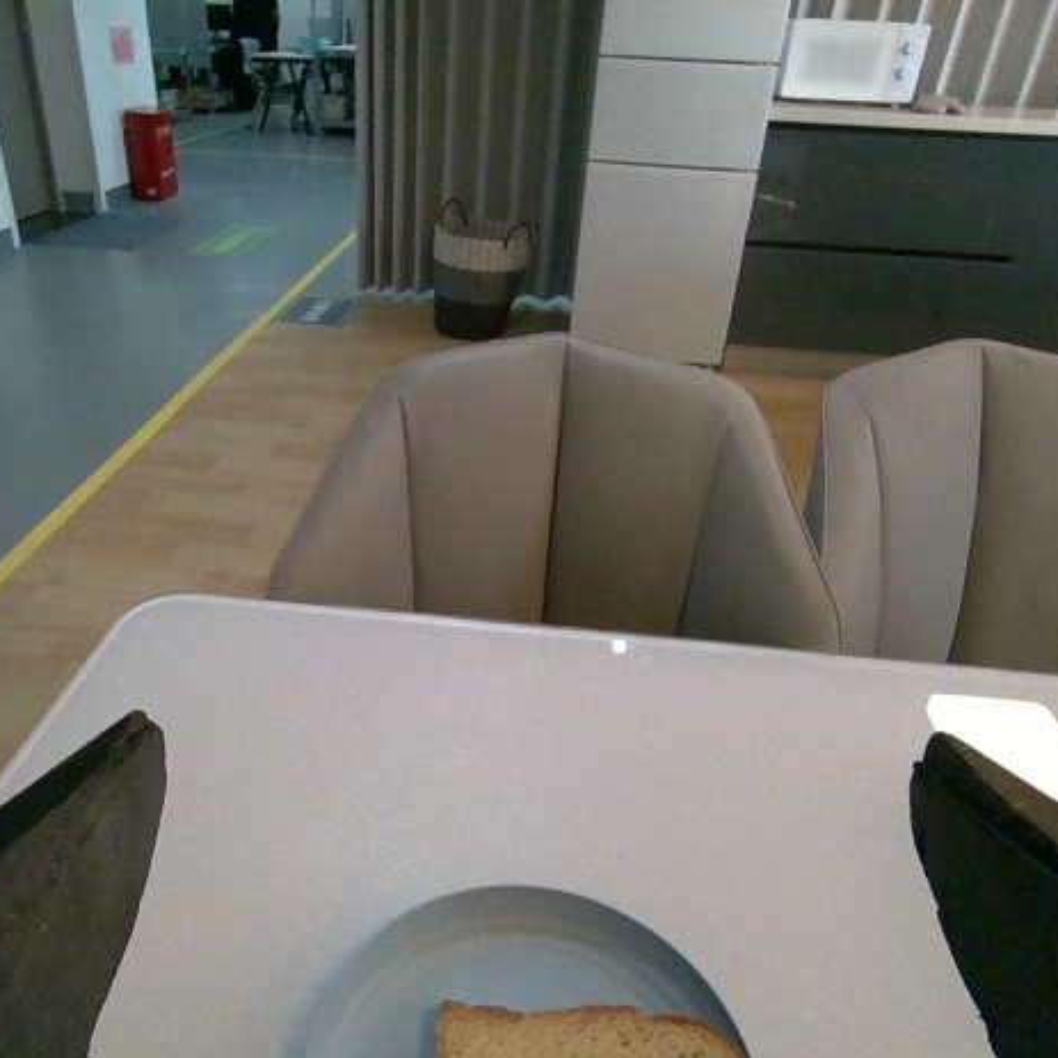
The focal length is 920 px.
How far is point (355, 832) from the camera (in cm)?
55.4
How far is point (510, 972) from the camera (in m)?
0.46
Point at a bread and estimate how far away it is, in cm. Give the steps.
Position in the image: (592, 1056)
Edges: (437, 1048), (736, 1048)
Size in the image = 736 - 437 = 299 px
Physical size ≈ 13.1 cm
Distance = focal length × physical size / size in the image = 920 × 13.1 / 299 = 40.3 cm
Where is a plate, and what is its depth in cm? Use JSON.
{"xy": [407, 995], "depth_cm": 44.9}
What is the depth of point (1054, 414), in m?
0.80
